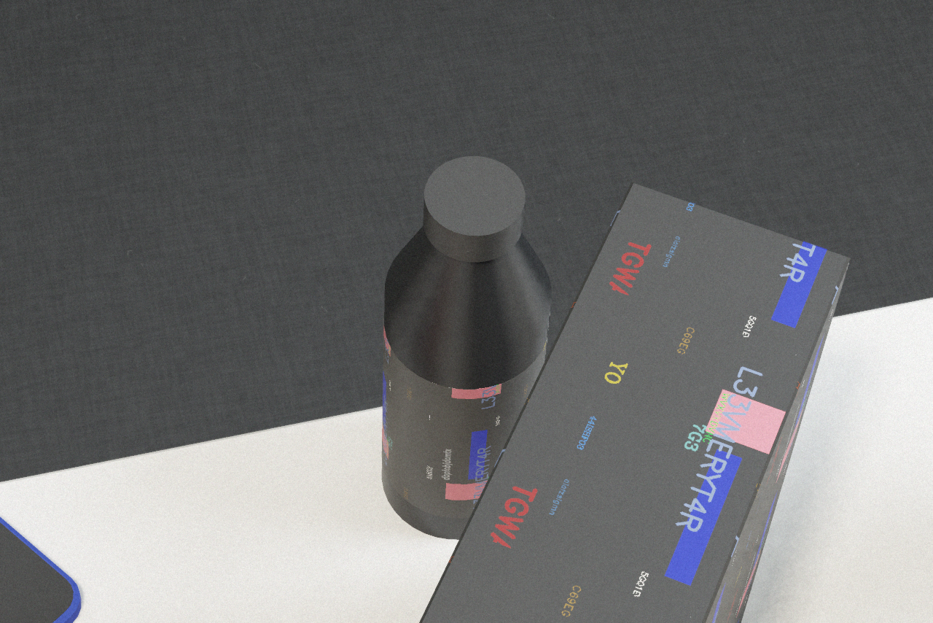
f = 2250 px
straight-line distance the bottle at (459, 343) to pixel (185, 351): 937 mm
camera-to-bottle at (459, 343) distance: 687 mm
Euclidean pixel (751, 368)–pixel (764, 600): 222 mm
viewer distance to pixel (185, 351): 1602 mm
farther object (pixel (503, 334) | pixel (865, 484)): Pixel (865, 484)
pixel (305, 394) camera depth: 1585 mm
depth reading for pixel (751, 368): 569 mm
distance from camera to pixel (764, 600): 772 mm
